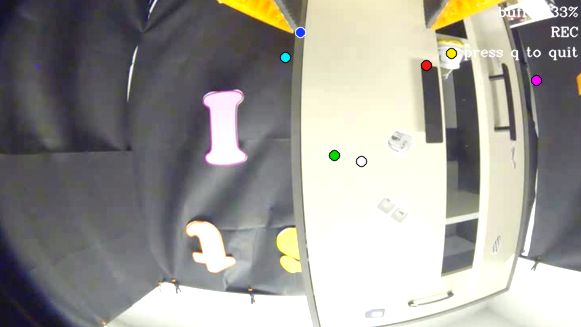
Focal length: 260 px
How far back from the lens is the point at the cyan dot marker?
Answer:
Maybe 0.890 meters.
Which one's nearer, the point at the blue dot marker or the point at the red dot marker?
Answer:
The point at the red dot marker sits closer.
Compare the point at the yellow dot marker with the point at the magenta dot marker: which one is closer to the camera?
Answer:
It's the point at the yellow dot marker.
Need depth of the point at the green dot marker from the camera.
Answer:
I'd estimate 0.410 meters.
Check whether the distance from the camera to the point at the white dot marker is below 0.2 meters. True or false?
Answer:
False
